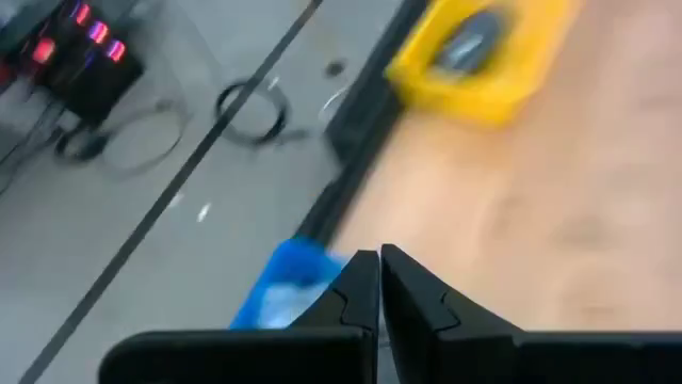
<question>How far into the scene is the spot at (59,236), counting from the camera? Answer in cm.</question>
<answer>142.4cm, roughly.</answer>
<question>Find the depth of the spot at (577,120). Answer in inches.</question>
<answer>It's roughly 11.4in from the lens.</answer>
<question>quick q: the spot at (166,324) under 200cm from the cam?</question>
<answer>Yes</answer>
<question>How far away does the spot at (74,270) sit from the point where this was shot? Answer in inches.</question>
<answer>51.9in or so.</answer>
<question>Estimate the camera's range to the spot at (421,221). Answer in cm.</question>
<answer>It's about 28.0cm away.</answer>
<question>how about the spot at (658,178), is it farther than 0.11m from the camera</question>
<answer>Yes</answer>
